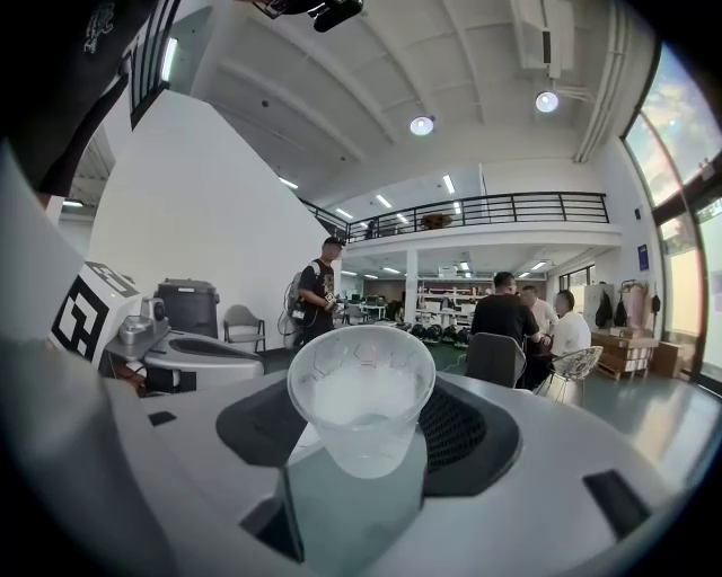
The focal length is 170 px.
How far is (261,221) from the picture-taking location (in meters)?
2.14

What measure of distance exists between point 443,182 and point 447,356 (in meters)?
5.68

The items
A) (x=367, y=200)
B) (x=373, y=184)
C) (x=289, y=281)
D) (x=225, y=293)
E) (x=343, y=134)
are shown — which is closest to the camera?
(x=225, y=293)

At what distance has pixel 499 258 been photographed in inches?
155.59

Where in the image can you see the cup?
[361, 406]

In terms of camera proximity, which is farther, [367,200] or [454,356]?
[367,200]

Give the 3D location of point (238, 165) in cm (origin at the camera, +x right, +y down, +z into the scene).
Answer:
(-171.5, -170.8, 174.5)

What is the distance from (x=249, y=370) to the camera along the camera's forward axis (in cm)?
12.2

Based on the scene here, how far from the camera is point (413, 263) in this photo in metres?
4.24

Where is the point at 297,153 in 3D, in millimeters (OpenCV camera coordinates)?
(-2210, -4563, 4696)

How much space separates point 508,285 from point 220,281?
117.98 inches

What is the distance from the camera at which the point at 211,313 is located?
1.22 m

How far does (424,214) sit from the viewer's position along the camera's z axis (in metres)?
4.66

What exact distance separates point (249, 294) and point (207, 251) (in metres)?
0.78

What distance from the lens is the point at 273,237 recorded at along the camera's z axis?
2.32 meters

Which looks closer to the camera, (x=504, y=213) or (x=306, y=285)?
(x=306, y=285)

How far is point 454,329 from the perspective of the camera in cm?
342.1

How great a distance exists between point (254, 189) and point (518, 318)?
10.893 ft
